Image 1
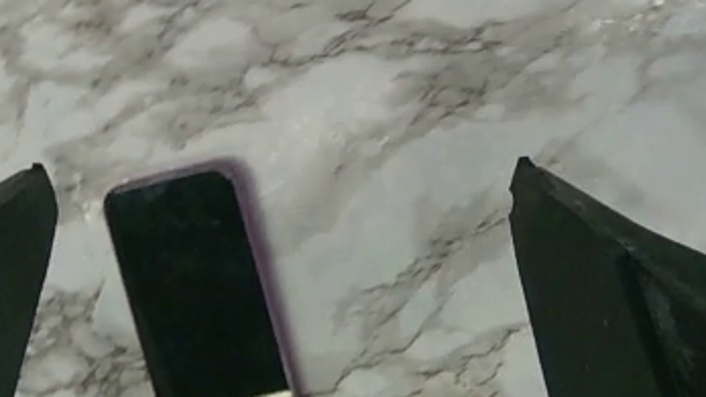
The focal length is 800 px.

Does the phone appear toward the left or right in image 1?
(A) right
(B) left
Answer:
B
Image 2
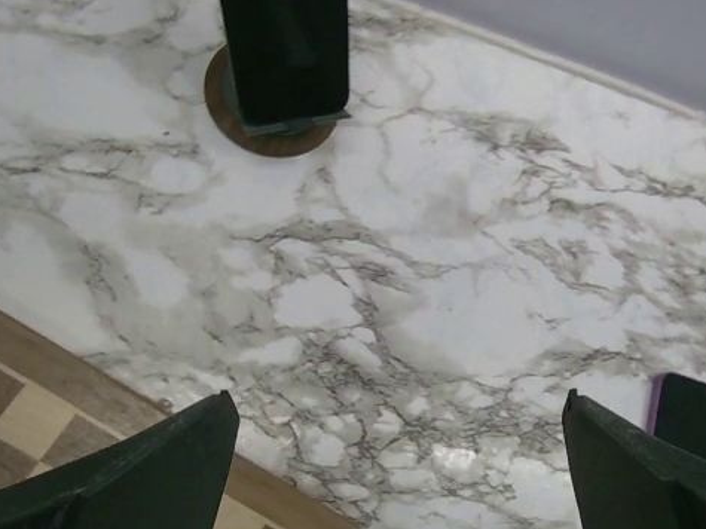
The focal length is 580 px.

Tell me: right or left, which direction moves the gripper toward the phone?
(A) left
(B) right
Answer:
B
